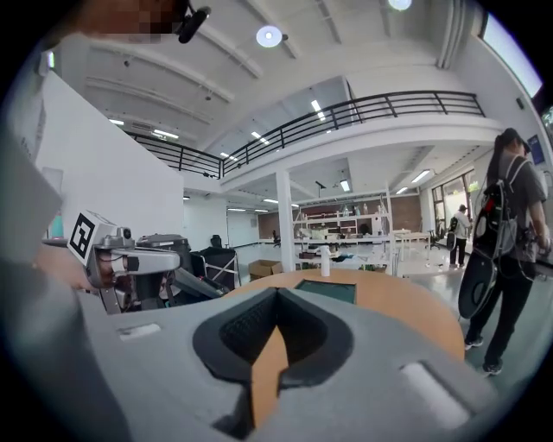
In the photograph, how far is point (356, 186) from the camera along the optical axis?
14.427 feet

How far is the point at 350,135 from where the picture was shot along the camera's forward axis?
1908 millimetres

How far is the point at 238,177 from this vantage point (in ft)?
11.319

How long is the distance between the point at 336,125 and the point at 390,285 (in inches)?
111.58

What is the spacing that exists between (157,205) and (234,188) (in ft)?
7.922

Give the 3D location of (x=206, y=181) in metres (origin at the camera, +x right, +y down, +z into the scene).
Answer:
(-2.143, -1.178, 3.548)

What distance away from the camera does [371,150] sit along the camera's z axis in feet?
6.197

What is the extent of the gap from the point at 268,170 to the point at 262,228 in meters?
5.129

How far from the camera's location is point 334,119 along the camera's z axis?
2149 millimetres

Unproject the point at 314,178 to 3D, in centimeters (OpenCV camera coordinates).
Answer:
(112.8, -132.2, 385.5)

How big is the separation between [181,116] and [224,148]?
108.64 inches

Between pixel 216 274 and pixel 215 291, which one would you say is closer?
pixel 215 291

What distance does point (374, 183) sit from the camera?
4.025 metres

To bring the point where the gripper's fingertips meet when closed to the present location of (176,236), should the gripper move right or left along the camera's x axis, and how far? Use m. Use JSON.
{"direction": "left", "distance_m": 1.042}

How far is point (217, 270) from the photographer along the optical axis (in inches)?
54.61

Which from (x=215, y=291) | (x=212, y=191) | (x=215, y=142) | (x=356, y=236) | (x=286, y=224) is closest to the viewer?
(x=215, y=291)

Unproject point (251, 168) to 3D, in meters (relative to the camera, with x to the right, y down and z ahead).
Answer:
(-0.637, -1.295, 3.078)

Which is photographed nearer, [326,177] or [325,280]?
[325,280]

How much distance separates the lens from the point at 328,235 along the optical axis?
2.458m

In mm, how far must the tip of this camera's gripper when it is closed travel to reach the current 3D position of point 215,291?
757

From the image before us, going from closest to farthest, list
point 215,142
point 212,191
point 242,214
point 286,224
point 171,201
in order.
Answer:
point 171,201, point 286,224, point 212,191, point 215,142, point 242,214

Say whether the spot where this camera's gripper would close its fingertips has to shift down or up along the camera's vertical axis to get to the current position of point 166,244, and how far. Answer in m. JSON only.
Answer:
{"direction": "down", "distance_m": 0.163}

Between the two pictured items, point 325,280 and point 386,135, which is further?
point 386,135

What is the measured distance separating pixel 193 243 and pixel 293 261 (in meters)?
3.555

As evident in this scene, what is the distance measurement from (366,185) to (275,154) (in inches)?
144.07

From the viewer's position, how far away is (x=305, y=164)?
2520 mm

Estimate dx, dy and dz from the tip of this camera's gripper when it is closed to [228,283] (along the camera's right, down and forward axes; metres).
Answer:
(-0.617, 0.746, 1.409)
